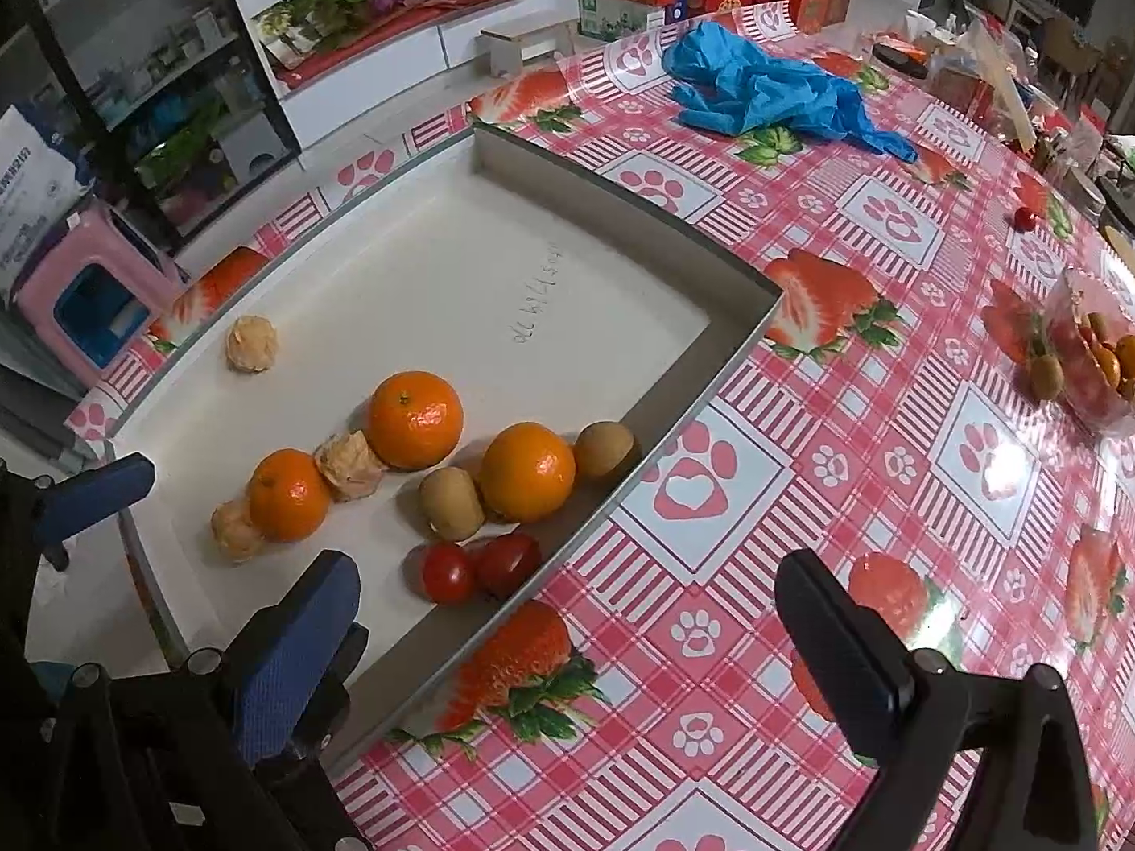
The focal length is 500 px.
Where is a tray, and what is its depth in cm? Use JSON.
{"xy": [418, 276], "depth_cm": 24.8}
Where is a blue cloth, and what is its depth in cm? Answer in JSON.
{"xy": [749, 87], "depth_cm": 29.9}
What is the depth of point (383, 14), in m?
1.10
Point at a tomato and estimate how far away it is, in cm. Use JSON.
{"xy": [507, 559], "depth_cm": 16.5}
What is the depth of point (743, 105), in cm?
29.5
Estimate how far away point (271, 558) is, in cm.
18.6
